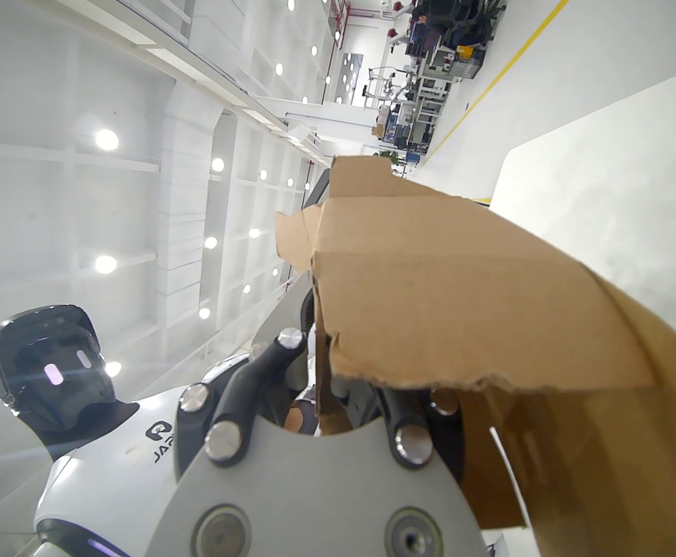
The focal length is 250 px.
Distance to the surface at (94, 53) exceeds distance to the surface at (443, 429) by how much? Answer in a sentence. Compared with the surface at (443, 429), the surface at (94, 53) is farther from the lens by 2.64 m.
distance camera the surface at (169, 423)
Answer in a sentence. From the viewpoint of this photo, the surface at (169, 423) is 0.37 m away.
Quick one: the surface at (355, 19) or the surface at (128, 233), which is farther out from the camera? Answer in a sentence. Of the pair the surface at (128, 233) and the surface at (355, 19), the one farther out is the surface at (355, 19).
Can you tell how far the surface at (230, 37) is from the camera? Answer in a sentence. The distance from the camera to the surface at (230, 37) is 3.98 m.
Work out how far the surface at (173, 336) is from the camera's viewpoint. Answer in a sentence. The distance from the camera to the surface at (173, 336) comes out to 4.56 m.
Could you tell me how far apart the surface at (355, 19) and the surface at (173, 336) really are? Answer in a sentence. The vector from the surface at (355, 19) to the surface at (173, 336) has a length of 8.44 m.
